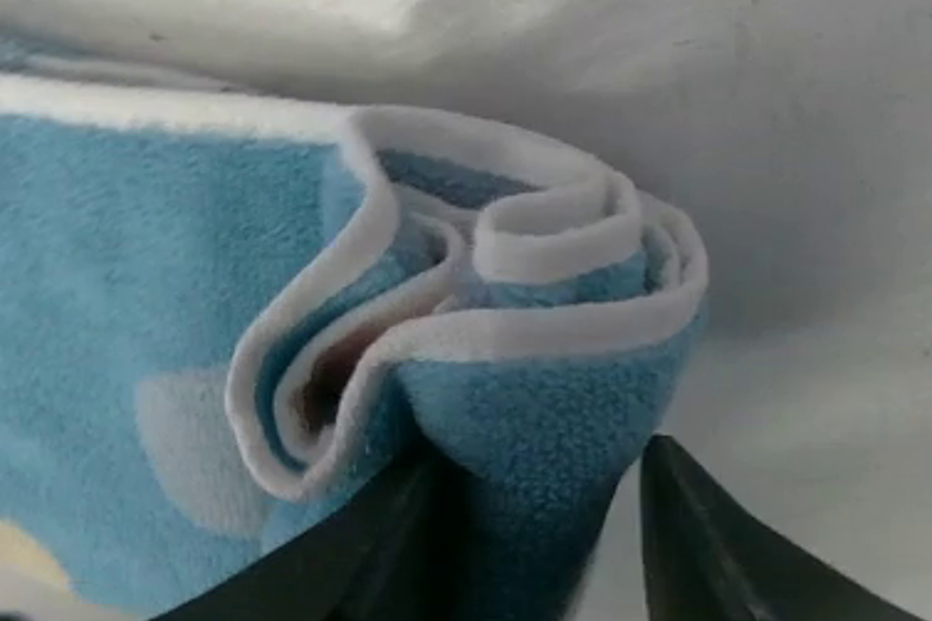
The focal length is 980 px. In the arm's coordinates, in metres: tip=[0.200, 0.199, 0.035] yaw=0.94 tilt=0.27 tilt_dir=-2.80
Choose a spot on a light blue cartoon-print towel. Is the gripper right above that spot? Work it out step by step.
Light blue cartoon-print towel: at (156, 303)
Spot straight below the gripper: (544, 459)
Error right in the image ≈ -0.064 m
Error up in the image ≈ 0.015 m
Image right, in the arm's axes = (cos(yaw), sin(yaw)) = (cos(0.94), sin(0.94)) = (0.590, 0.808)
Image up, in the arm's axes = (-sin(yaw), cos(yaw)) = (-0.808, 0.590)
Move = error right × image right + error up × image up = -0.064 × (0.590, 0.808) + 0.015 × (-0.808, 0.590) = (-0.050, -0.043) m
Target = tip + move = (0.200, 0.199) + (-0.050, -0.043) = (0.150, 0.156) m
Length of the move = √((-0.050)² + (-0.043)²) = 0.066 m
Lined up (within 0.02 m)? 0.066 ≥ 0.02, so no
